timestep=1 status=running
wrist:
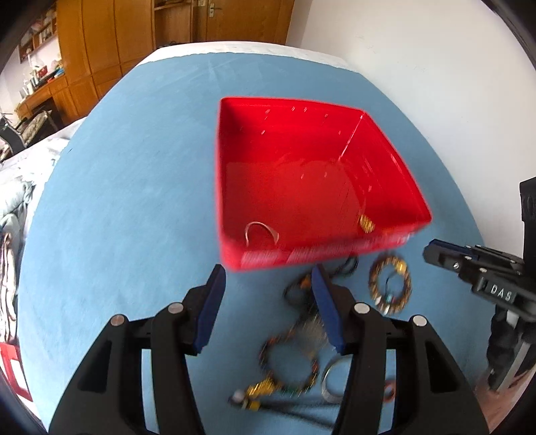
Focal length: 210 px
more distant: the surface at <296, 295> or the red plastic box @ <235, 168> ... red plastic box @ <235, 168>
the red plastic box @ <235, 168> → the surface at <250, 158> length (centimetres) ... 3
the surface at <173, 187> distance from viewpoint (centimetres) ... 25
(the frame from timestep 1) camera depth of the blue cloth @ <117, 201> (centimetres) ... 22
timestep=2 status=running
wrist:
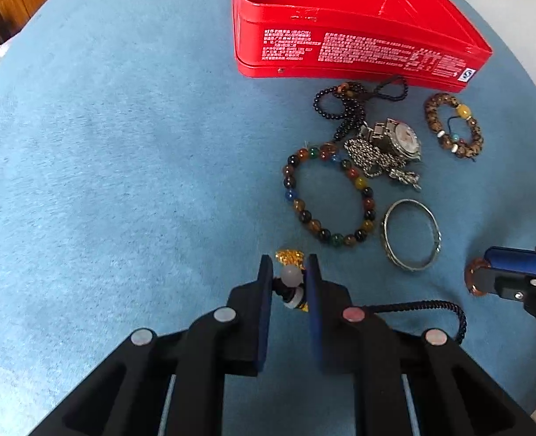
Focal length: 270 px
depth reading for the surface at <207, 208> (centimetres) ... 16
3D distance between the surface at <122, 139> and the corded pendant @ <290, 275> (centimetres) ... 15
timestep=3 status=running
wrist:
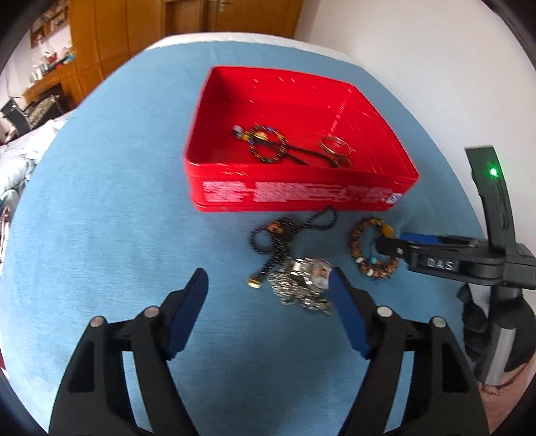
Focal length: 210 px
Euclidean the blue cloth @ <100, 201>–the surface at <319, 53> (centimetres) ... 96
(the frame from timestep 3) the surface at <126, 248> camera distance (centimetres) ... 17
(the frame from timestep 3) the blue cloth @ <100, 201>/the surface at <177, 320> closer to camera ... surface at <177, 320>
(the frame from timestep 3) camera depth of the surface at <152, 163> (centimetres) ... 22
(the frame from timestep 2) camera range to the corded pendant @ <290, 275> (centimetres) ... 12
